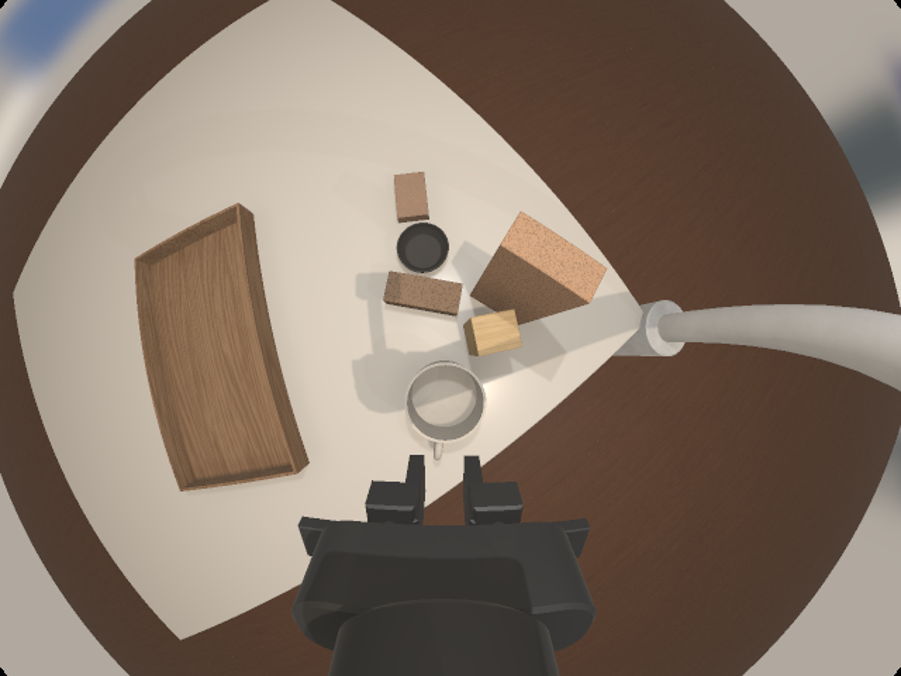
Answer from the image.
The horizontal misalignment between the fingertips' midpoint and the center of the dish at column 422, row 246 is 20cm.
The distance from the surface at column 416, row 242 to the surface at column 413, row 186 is 8cm.
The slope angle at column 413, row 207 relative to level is 1°.
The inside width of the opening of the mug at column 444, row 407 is 9cm.
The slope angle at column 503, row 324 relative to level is 0°.
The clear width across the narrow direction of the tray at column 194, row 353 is 23cm.
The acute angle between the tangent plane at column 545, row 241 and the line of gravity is 90°.
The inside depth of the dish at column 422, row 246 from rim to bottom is 2cm.
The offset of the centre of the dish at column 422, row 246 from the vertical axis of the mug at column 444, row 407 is 20cm.
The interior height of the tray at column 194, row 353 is 5cm.
